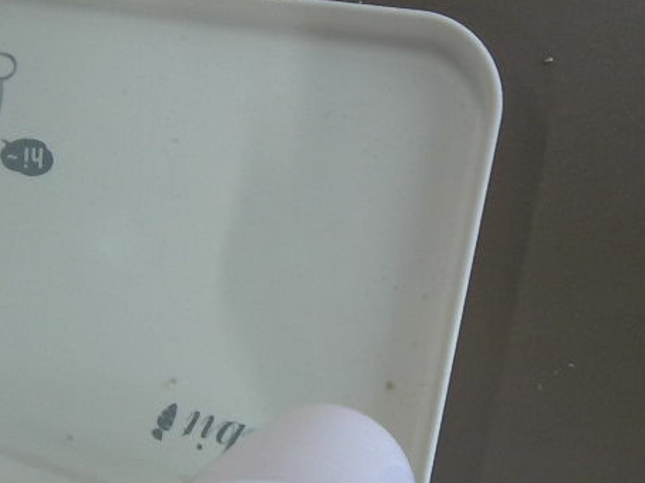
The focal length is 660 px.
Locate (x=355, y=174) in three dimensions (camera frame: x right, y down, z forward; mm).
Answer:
(13, -26, 253)

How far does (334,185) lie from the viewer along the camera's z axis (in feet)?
0.84

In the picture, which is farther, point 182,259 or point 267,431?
point 182,259

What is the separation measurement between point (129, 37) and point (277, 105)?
0.08 metres

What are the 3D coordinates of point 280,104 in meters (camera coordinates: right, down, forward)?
(-0.017, -0.055, 0.264)

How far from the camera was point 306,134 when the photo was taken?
260 mm

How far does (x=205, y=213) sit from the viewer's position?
0.27 m

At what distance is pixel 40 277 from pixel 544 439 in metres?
0.22

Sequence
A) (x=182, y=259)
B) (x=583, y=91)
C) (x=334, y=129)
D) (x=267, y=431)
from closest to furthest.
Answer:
(x=267, y=431), (x=583, y=91), (x=334, y=129), (x=182, y=259)

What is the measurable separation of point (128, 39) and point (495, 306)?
190 mm

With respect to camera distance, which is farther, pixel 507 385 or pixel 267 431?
pixel 507 385

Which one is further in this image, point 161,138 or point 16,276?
point 16,276

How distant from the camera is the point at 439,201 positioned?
0.795ft

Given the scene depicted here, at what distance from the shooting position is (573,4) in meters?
0.23

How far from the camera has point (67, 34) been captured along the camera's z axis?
298 millimetres

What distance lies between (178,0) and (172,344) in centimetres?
14.3

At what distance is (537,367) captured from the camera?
9.11 inches

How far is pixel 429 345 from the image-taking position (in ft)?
0.80

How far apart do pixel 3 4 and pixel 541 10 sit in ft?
0.78

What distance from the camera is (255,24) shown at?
268 mm

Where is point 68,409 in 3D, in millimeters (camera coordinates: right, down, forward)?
(-109, 73, 294)

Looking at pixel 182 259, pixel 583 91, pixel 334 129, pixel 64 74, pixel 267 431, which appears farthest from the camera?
pixel 64 74

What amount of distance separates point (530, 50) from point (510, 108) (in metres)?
0.02
